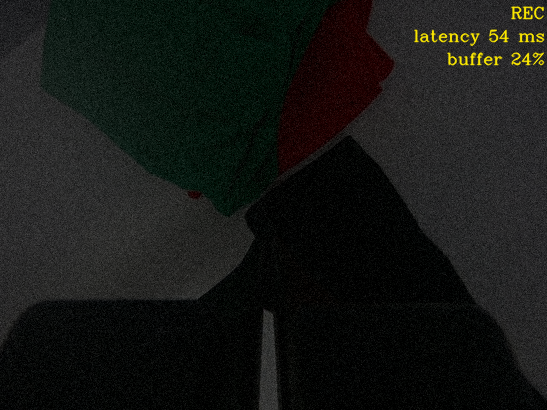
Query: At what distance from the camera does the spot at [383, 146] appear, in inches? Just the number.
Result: 12.9
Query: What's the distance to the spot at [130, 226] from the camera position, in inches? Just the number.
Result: 12.5
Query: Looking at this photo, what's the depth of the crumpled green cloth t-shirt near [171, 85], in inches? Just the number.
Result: 10.8
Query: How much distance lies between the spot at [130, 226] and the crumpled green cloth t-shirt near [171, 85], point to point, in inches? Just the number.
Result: 5.3
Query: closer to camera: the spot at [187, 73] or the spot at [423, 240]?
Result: spot at [187, 73]
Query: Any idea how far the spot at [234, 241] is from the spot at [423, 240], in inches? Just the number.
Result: 7.3
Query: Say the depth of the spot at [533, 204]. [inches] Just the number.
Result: 13.3
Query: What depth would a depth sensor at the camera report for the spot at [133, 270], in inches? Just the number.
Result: 12.5
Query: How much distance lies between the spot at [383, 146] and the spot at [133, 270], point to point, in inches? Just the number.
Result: 10.6
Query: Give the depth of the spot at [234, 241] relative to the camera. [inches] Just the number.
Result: 12.7
